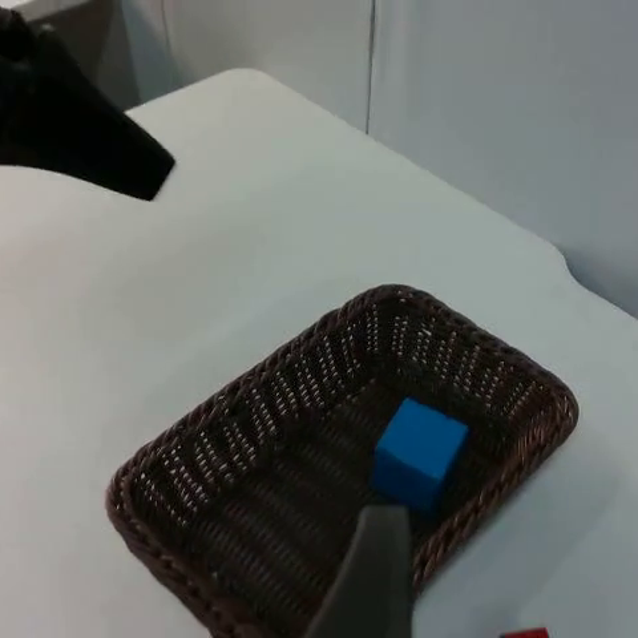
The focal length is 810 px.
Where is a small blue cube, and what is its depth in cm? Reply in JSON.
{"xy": [419, 445], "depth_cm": 55.5}
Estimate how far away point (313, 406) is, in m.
0.634
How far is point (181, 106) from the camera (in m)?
0.978
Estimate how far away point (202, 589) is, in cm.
47.1
